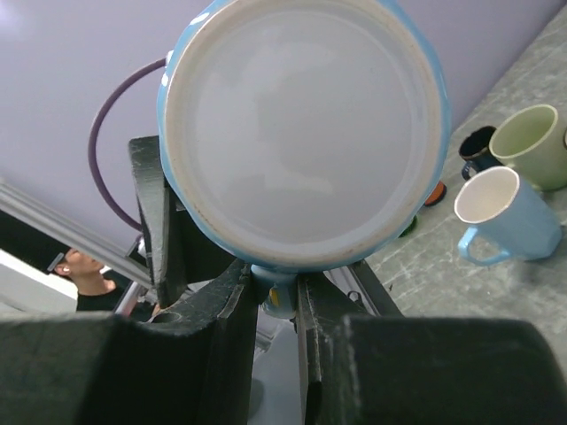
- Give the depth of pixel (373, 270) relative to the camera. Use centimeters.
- approx. 71.1cm
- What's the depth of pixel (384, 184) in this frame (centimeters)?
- approx. 9.1cm
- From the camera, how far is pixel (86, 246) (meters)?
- approx. 0.761m
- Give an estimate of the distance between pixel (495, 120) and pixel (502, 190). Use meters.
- approx. 0.299m
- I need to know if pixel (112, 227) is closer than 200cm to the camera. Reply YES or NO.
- YES
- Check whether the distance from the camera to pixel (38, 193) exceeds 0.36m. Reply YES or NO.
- YES
